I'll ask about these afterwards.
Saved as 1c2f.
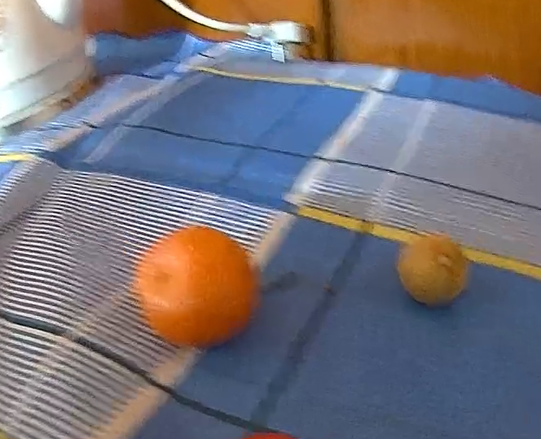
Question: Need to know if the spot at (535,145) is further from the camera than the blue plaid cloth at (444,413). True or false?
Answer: True

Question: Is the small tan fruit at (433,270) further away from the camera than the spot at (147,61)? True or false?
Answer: False

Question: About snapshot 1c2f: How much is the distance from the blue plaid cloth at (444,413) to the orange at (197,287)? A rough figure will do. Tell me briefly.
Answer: It's about 9 cm.

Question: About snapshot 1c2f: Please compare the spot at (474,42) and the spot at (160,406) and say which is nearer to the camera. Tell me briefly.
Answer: The spot at (160,406), it seems.

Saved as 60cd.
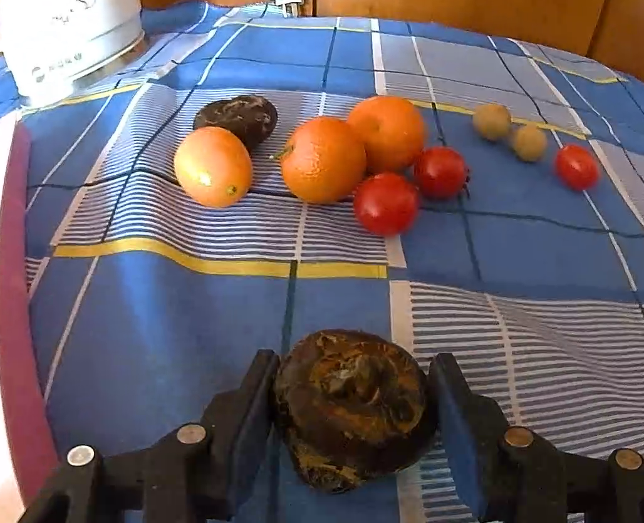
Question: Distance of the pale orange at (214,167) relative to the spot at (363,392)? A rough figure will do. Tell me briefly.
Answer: Straight line: 11 cm.

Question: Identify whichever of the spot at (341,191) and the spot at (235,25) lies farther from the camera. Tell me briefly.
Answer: The spot at (235,25) is further.

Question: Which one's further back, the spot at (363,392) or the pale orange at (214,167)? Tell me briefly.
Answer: That's the pale orange at (214,167).

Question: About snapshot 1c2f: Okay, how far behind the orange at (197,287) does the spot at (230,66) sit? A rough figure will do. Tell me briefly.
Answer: Around 25 cm, I think.

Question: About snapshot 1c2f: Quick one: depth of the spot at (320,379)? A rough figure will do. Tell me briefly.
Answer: It's about 16 cm away.

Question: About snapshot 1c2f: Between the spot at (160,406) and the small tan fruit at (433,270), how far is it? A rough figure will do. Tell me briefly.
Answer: It's about 10 cm.

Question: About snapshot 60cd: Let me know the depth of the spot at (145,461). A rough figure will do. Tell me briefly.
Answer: About 7 cm from the camera.

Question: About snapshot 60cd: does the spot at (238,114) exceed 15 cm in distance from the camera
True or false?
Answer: True

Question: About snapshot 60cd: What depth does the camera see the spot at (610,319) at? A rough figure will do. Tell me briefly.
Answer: Looks like 14 cm.

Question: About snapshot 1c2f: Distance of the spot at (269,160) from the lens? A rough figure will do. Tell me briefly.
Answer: Somewhere near 27 cm.

